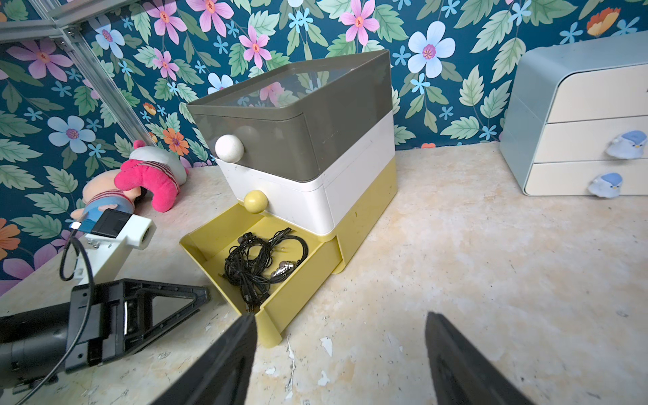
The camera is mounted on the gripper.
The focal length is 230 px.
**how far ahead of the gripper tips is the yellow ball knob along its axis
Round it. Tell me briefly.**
Around 19 centimeters forward.

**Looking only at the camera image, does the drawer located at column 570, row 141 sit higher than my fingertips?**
Yes.

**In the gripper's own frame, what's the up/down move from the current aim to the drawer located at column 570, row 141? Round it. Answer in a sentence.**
Shift 2 centimeters up to line up.

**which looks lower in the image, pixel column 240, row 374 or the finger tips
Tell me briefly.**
Pixel column 240, row 374 is lower in the image.

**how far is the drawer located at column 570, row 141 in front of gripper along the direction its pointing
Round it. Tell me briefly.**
About 23 centimeters along the axis.

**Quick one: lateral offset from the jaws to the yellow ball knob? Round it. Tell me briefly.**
Probably 10 centimeters left.

